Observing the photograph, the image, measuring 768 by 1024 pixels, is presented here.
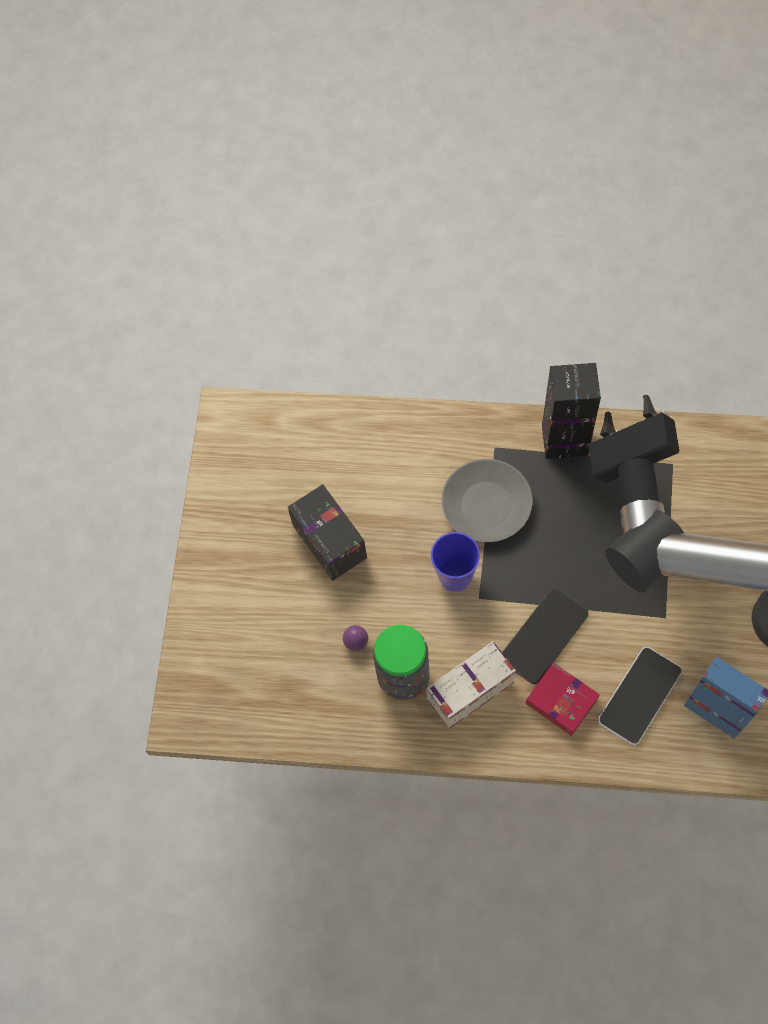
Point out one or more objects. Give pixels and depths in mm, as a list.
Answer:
- box (727,698): 1958 mm
- plate (487,500): 2260 mm

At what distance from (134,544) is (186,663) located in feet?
3.447

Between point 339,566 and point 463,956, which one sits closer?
point 339,566

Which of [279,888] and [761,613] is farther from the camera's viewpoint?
[279,888]

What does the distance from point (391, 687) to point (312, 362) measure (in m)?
1.449

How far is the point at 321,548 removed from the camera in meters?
2.152

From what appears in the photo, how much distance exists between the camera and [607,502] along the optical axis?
225.2cm

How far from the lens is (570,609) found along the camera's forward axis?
2173mm

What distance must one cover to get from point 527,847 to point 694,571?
1.146 m

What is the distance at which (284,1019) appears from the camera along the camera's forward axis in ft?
9.009

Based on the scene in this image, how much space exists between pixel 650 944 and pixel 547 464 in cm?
114.2

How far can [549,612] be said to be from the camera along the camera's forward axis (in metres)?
2.172

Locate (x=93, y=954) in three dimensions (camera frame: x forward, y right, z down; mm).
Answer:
(2815, -624, 951)

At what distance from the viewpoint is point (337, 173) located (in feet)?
11.706

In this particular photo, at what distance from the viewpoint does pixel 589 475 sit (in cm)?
227.3

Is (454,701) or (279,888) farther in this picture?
(279,888)

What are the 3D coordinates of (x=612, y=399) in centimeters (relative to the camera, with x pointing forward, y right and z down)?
(326.4, 56.9, -28.0)

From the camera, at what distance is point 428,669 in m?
2.087
